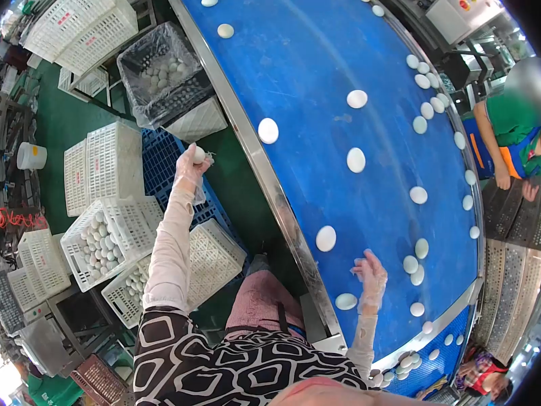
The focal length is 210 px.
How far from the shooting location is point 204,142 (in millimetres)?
1404

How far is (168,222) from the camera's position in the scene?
379 mm

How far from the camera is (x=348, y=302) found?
479mm

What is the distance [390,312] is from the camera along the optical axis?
1.696ft

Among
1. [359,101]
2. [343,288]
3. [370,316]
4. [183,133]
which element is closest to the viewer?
[370,316]

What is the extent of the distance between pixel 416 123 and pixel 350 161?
0.961ft

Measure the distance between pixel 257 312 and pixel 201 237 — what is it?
517 mm

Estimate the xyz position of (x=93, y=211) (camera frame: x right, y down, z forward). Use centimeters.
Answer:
(-81.9, 3.6, 70.4)

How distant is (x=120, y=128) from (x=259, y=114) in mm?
944

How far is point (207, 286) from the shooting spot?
0.961 meters

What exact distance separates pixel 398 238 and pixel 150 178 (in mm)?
1358

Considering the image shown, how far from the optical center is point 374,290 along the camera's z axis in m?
0.418

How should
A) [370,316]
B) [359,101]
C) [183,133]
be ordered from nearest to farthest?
1. [370,316]
2. [359,101]
3. [183,133]

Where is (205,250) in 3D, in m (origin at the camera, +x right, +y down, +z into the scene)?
(-0.315, 0.232, 0.958)

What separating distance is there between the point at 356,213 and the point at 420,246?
0.252 m

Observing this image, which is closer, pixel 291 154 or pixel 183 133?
pixel 291 154

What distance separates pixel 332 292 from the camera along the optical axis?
0.500 meters

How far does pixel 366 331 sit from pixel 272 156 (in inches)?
18.90

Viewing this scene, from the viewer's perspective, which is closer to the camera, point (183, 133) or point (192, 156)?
point (192, 156)

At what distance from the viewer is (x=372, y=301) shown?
0.402 metres

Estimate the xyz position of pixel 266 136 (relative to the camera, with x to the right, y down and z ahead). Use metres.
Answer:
(-0.007, -0.148, 0.450)

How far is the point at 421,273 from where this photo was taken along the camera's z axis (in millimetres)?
489
